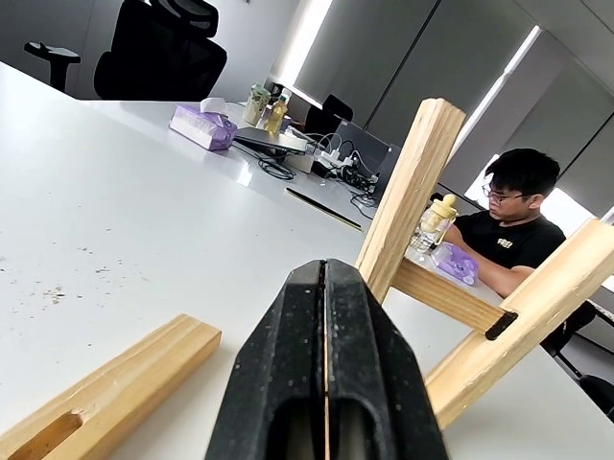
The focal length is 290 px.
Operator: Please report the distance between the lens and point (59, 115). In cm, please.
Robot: Maybe 40.9 cm.
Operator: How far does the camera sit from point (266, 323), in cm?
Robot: 6.8 cm or so.
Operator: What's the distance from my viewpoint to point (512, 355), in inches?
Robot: 8.6 in from the camera.
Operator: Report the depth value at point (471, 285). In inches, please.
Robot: Roughly 33.1 in from the viewpoint.
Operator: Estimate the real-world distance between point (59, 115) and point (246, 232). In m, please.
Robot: 0.311 m
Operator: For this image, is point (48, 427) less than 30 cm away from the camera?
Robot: Yes
